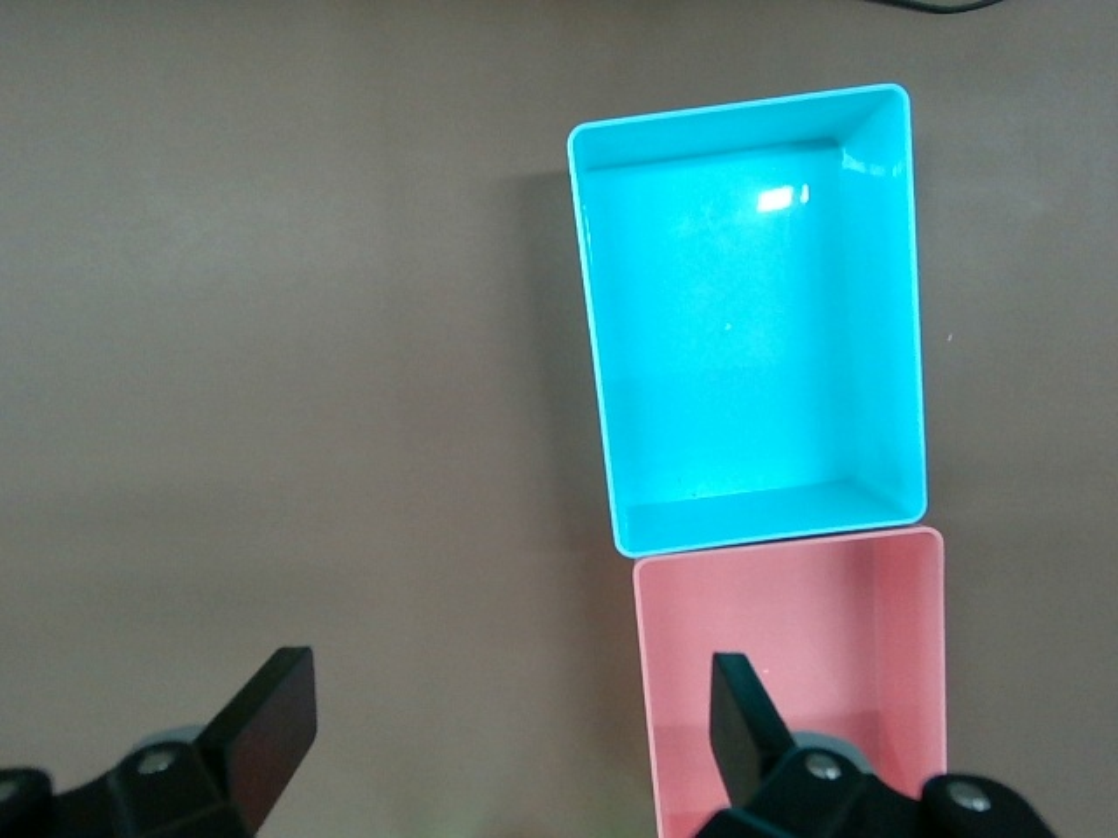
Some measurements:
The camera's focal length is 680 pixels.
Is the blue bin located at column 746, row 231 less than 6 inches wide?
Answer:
No
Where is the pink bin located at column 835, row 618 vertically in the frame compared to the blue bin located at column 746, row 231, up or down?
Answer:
Down
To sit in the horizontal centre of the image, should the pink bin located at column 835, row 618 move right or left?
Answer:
Left
